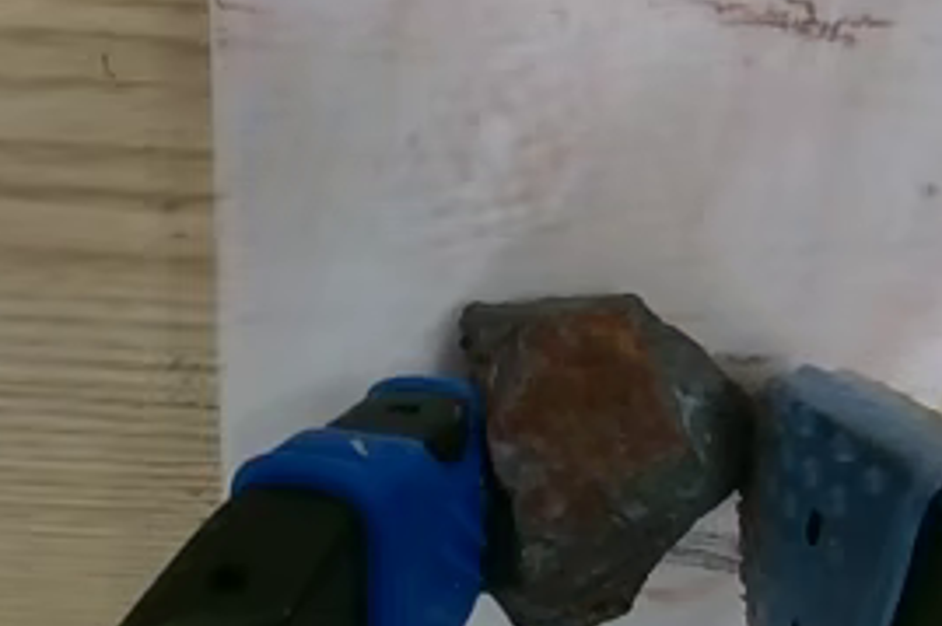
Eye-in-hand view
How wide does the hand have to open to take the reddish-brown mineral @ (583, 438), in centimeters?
2.4

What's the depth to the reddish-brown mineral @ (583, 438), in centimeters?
12.6

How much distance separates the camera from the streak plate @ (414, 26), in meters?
0.102

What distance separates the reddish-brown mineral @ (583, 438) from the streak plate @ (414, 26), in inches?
1.6

